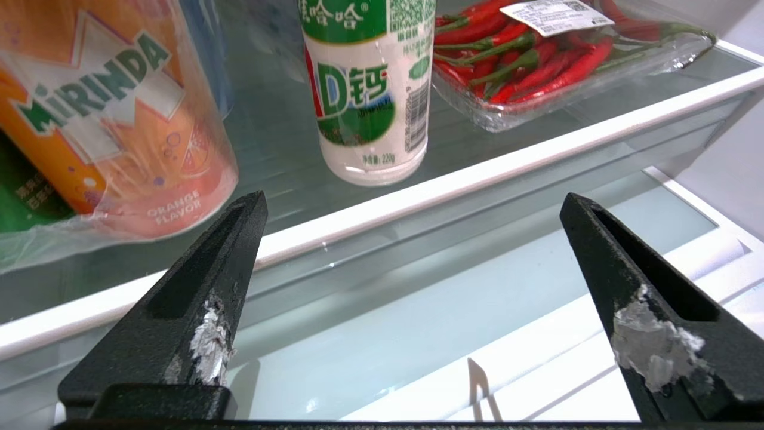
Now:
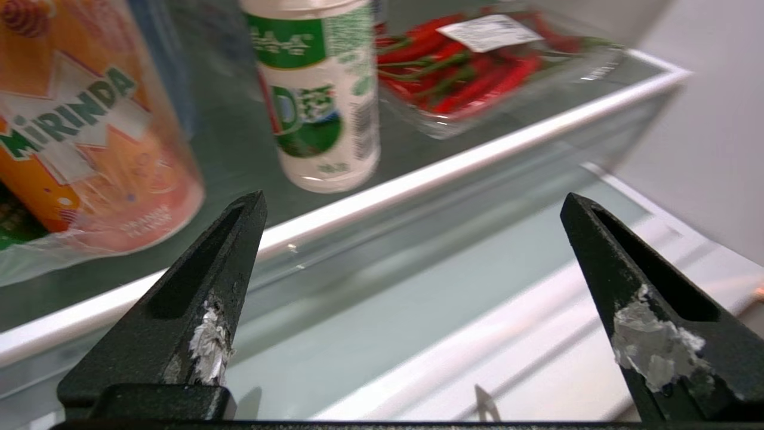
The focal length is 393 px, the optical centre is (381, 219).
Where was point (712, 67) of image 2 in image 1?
out of view
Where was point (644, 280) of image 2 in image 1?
on the gripper
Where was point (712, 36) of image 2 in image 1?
out of view
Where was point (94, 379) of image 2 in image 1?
on the gripper
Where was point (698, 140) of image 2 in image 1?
out of view
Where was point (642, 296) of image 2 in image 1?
on the gripper
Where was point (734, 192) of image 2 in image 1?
out of view
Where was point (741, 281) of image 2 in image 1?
out of view
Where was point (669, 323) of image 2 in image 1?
on the gripper
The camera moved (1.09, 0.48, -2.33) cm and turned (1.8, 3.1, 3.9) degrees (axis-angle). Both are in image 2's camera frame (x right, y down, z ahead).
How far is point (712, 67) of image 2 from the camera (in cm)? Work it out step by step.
Same point in image 1: out of view, so can't triangulate
Estimated depth ≈ 24.0 cm
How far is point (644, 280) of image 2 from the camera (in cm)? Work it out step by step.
Same point in image 1: it moves with the camera, so can't triangulate
Estimated depth ≈ 8.0 cm
